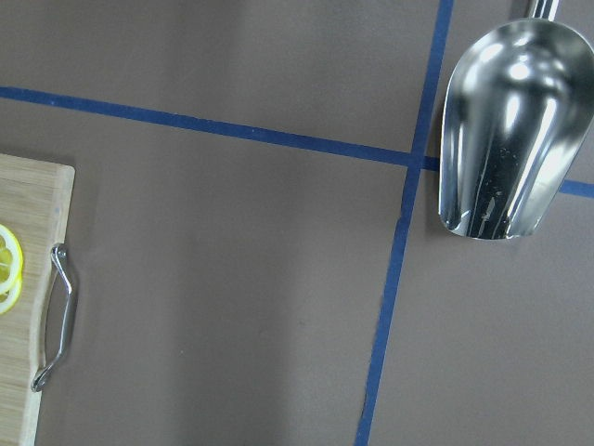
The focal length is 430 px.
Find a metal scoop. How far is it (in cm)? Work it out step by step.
Position in the image: (518, 111)
Opposite edges: (511, 237), (523, 18)
Span in pixels = sqrt((523 - 511)^2 + (237 - 18)^2) = 219 px
Physical span: about 14.4 cm
Depth = focal length * physical span / span in pixels = 430 * 14.4 / 219 = 28.3 cm
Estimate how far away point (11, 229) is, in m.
0.33
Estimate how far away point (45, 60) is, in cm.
33.7
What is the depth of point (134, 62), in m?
0.33
